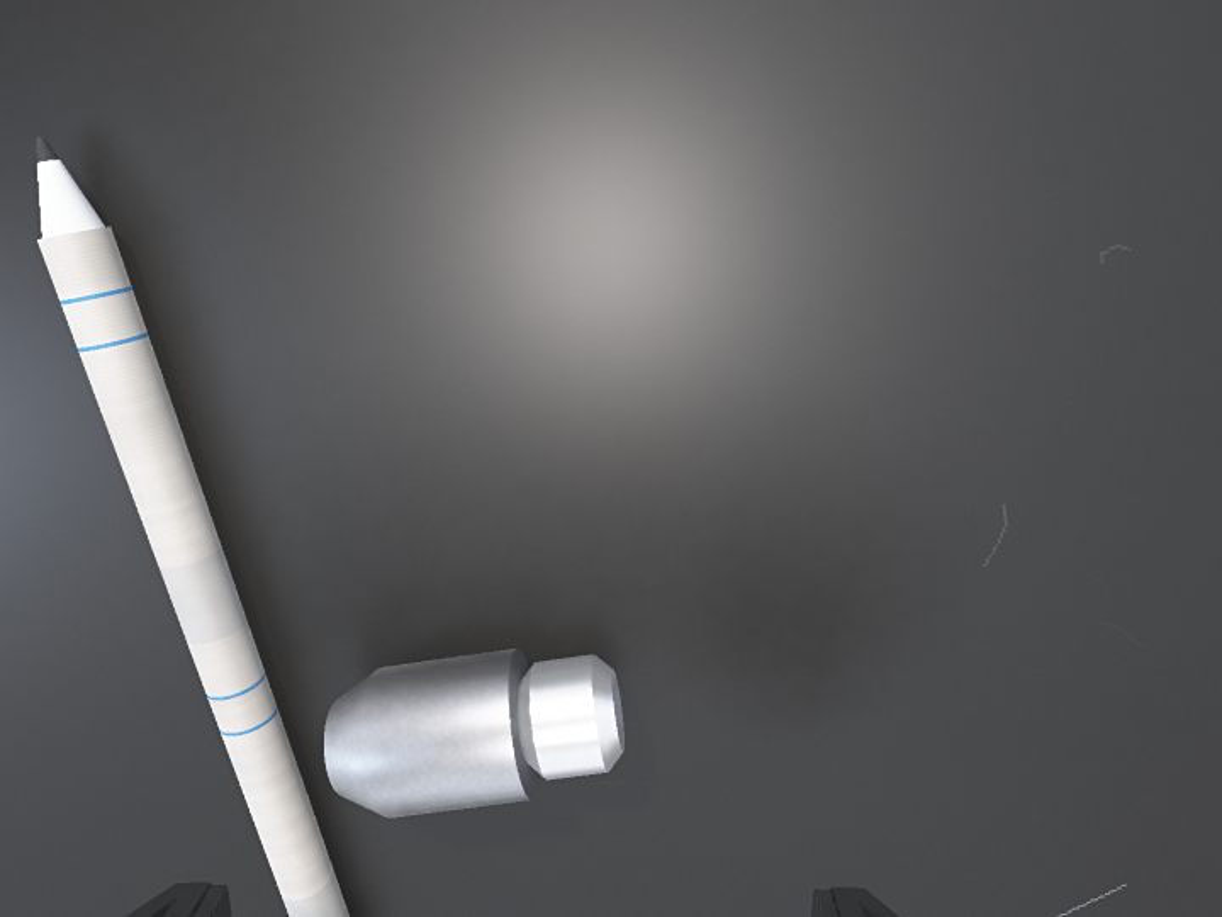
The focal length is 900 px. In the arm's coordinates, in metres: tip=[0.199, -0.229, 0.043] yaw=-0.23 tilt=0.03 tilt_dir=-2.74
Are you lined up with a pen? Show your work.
Pen: pixel (182, 534)
Spot straight below the gripper: (540, 772)
Gap right in the picture: about -0.050 m
Gap up in the picture: about 0.046 m
Picture right, in the arm's axes = (cos(yaw), sin(yaw)) = (cos(-0.23), sin(-0.23)) = (0.974, -0.228)
Picture up, in the arm's axes = (-sin(yaw), cos(yaw)) = (0.228, 0.974)
Move = gap right * picture right + gap up * picture up = -0.050 * (0.974, -0.228) + 0.046 * (0.228, 0.974) = (-0.038, 0.056) m
New position = tip + move = (0.199, -0.229) + (-0.038, 0.056) = (0.161, -0.173) m
Length of the move = sqrt((-0.038)^2 + 0.056^2) = 0.068 m
Lined up (within 0.02 m)? 0.068 >= 0.02, so no
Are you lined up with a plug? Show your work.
Plug: pixel (470, 731)
Spot straight below the gripper: (540, 772)
Gap right in the picture: about -0.007 m
Gap up in the picture: about 0.023 m
Picture right, in the arm's axes = (cos(yaw), sin(yaw)) = (cos(-0.23), sin(-0.23)) = (0.974, -0.228)
Picture up, in the arm's axes = (-sin(yaw), cos(yaw)) = (0.228, 0.974)
Move = gap right * picture right + gap up * picture up = -0.007 * (0.974, -0.228) + 0.023 * (0.228, 0.974) = (-0.002, 0.024) m
New position = tip + move = (0.199, -0.229) + (-0.002, 0.024) = (0.197, -0.205) m
Length of the move = sqrt((-0.002)^2 + 0.024^2) = 0.024 m
Lined up (within 0.02 m)? 0.024 >= 0.02, so no
